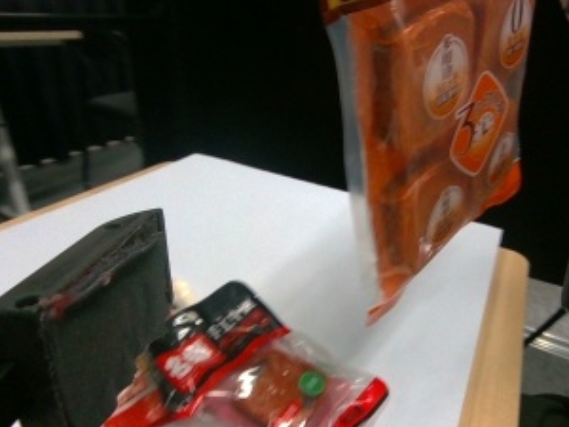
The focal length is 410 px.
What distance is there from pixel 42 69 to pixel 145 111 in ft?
3.15

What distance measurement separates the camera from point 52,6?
166.6 centimetres

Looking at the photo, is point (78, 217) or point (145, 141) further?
point (145, 141)

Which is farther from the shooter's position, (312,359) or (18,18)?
(18,18)

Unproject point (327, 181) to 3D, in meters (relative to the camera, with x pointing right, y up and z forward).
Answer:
(0.147, 0.108, 1.381)

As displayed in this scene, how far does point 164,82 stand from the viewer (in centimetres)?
151.2

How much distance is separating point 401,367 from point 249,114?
1.25 m

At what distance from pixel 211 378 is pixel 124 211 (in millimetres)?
321

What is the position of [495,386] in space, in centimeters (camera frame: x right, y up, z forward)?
(17.2, -14.1, 31.8)

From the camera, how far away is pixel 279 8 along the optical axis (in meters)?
1.25

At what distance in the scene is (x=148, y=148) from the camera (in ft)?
5.28

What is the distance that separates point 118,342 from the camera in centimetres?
7.3

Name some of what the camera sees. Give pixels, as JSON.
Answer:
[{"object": "diamond", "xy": [478, 128]}]

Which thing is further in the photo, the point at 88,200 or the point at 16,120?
the point at 16,120

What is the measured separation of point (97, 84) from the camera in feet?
7.80

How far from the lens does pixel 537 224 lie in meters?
1.04

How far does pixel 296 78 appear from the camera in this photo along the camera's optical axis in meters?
1.30

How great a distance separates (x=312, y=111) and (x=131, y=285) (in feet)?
4.23
